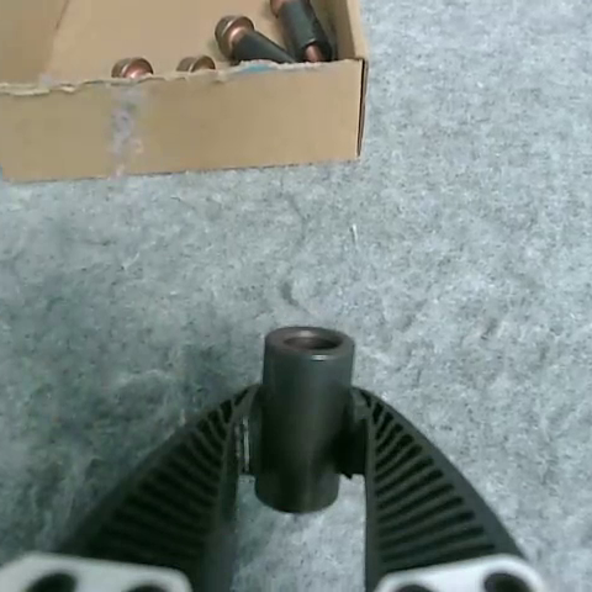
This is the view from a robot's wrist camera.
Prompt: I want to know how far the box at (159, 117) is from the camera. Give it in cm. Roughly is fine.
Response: 21 centimeters

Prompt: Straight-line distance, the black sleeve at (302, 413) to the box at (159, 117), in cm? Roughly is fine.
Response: 15 centimeters

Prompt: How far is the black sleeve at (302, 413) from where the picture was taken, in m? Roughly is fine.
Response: 0.11 meters

